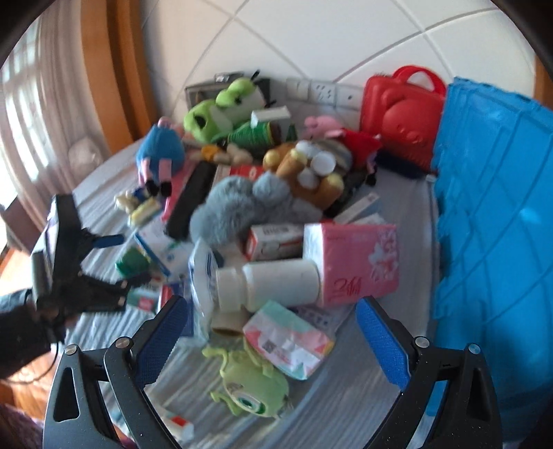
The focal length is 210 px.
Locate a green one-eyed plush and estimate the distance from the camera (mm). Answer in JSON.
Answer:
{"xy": [252, 390], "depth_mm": 153}

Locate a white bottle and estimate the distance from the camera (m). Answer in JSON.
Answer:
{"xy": [273, 283], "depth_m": 0.207}

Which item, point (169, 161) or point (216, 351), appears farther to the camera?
point (169, 161)

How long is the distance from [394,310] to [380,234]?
0.111 m

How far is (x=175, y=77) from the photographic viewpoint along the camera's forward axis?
63.8cm

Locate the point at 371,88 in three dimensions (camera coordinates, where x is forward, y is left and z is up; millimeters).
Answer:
(395, -245, 365)

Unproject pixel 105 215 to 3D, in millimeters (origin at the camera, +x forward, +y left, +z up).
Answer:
(399, 407, 49)

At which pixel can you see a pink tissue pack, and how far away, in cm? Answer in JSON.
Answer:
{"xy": [356, 263], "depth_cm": 21.5}

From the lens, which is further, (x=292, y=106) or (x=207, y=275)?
(x=292, y=106)

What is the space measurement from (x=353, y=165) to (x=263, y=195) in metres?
0.264

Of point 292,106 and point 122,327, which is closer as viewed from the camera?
point 122,327

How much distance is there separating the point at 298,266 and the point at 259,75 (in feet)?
2.202

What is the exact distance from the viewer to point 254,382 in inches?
6.20

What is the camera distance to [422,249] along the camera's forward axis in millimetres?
303

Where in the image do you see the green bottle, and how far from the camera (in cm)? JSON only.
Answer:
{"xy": [133, 264], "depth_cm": 26.2}

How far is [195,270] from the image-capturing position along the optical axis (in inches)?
9.02

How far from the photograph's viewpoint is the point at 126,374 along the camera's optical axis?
4.8 cm

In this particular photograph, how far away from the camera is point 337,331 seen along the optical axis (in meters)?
0.234

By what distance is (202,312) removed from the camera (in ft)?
0.671

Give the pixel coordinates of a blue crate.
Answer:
(498, 242)

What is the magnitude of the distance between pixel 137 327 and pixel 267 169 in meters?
0.304

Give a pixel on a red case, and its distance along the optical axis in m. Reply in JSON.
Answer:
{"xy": [401, 114], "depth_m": 0.382}

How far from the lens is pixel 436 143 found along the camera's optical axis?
34.7cm
